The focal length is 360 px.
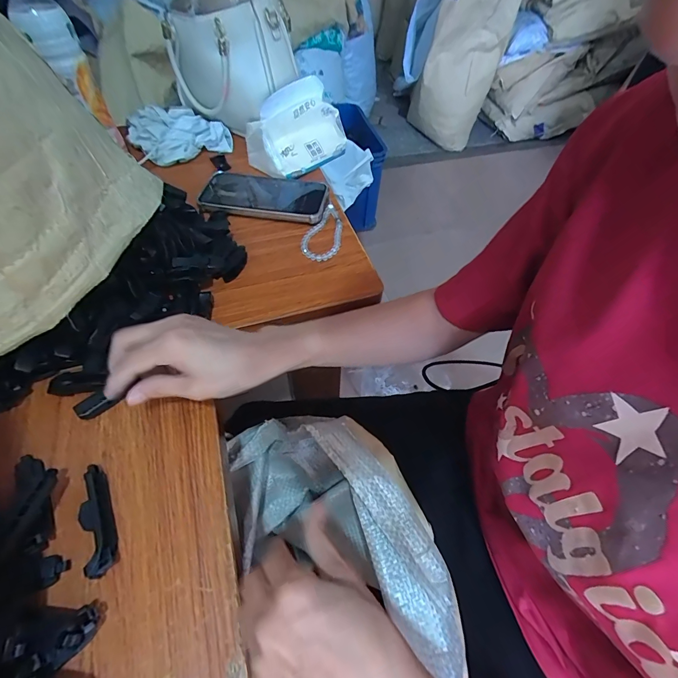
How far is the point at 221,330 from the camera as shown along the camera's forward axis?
0.285m

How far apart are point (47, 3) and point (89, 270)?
0.378 m

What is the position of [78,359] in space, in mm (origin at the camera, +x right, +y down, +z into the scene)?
(-243, 19, 335)

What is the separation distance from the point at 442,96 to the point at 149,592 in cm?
193.1

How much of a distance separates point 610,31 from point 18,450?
226.5 cm

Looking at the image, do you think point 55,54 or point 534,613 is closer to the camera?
point 534,613

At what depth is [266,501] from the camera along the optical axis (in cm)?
43.7

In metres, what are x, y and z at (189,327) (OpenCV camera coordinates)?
(-0.113, -0.009, 0.272)

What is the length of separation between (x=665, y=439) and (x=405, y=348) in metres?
0.208

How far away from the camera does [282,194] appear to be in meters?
0.482

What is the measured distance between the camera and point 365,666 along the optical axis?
0.588 feet

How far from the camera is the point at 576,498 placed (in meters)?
0.212

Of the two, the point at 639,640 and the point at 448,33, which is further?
the point at 448,33

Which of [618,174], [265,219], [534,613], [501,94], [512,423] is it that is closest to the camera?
[618,174]

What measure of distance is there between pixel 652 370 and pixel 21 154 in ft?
1.387

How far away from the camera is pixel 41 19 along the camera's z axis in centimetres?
41.2

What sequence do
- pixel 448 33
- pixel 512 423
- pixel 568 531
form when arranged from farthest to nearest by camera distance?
1. pixel 448 33
2. pixel 512 423
3. pixel 568 531

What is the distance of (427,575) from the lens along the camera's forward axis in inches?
11.62

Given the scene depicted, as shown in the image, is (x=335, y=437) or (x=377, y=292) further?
(x=377, y=292)

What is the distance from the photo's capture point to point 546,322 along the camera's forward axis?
0.232m

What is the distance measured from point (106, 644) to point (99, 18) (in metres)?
1.664

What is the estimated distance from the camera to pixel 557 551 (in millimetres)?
225

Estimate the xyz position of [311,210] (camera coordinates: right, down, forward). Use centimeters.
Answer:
(-3.6, -16.8, 46.9)
